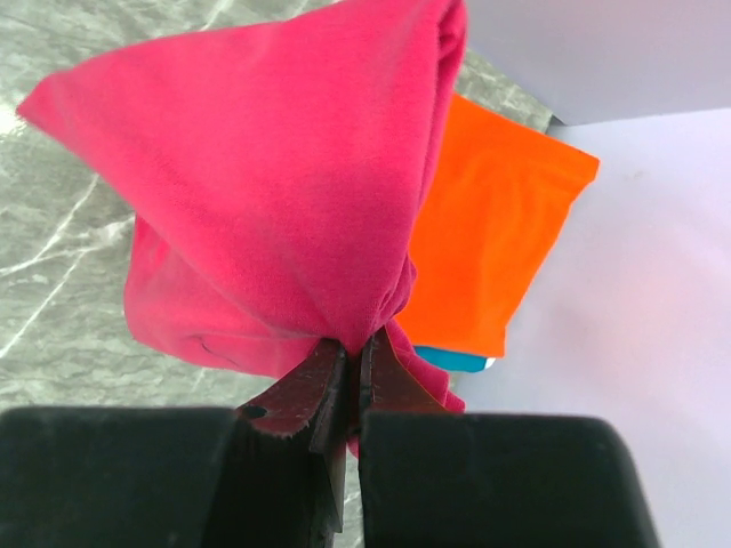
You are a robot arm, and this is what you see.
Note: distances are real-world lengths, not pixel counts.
range pixel 712,387 to pixel 88,127 ... 42.4 cm
3D dist pixel 95,153 to pixel 460,531 ... 18.3 cm
est. distance pixel 577,51 to pixel 385,105 ... 34.0 cm
